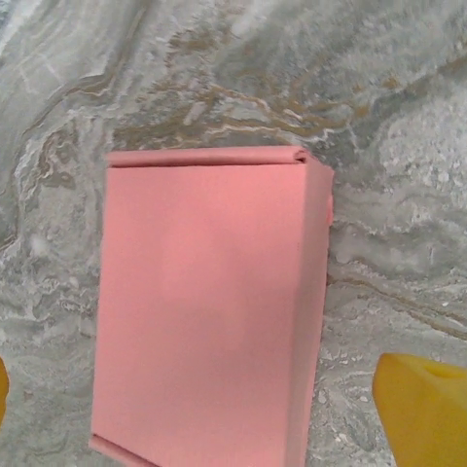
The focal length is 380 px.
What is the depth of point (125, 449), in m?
0.189
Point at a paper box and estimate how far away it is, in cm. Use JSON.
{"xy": [207, 312], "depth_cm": 16.3}
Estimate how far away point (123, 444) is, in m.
0.188
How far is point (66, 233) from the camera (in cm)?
27.5
